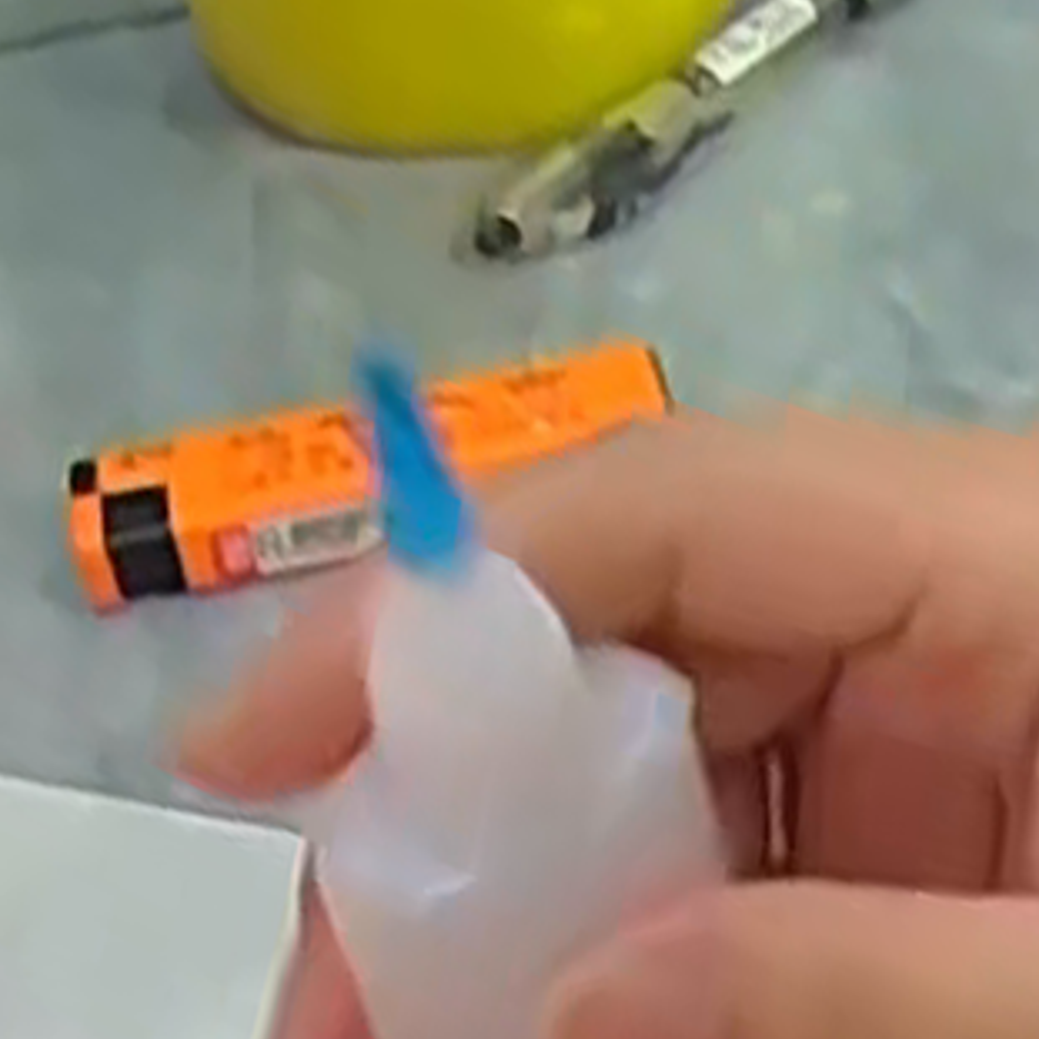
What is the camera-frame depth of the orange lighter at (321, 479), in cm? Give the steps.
Opposite edges: (65, 530), (667, 408)
Physical span across the view ≈ 8.2 cm
Span in the image = √((667 − 65)² + (530 − 408)²) = 614 px
Focal length ≈ 2680 px
Distance from the camera = focal length × physical span ÷ span in the image = 2680 × 8.2 ÷ 614 = 35.8 cm
